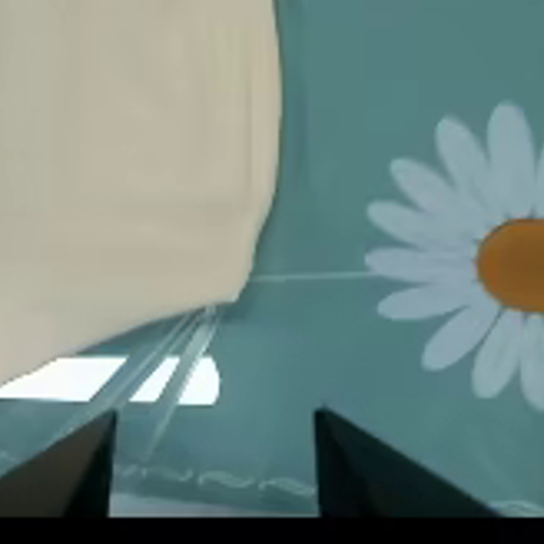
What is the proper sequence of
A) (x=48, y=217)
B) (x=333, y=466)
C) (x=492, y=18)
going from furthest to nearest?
(x=48, y=217) > (x=492, y=18) > (x=333, y=466)

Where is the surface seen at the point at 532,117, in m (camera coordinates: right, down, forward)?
(0.086, -0.051, 0.261)

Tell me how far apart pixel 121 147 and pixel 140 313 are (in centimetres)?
7.7

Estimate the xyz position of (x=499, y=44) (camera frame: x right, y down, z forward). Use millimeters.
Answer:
(74, -74, 257)

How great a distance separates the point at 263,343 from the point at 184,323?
38 mm

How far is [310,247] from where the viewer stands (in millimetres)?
307

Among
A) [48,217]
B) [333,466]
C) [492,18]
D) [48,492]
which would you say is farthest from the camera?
[48,217]

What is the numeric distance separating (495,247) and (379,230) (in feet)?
0.137

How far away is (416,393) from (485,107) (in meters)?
0.120

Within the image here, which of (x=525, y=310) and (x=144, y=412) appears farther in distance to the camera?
(x=144, y=412)

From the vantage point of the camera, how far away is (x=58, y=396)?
0.383 m

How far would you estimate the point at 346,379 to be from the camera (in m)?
0.328

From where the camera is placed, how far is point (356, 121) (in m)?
0.280

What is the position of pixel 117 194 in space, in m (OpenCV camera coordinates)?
(-0.066, -0.033, 0.322)

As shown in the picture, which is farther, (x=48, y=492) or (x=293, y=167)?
(x=293, y=167)

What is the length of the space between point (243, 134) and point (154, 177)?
0.145ft

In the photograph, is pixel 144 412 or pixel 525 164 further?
pixel 144 412

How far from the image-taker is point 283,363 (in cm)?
33.6

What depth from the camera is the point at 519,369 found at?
0.299 m

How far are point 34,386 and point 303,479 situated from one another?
0.145 m

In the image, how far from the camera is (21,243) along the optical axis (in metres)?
0.347

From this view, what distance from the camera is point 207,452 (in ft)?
1.194

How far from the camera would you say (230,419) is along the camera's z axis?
0.355 metres
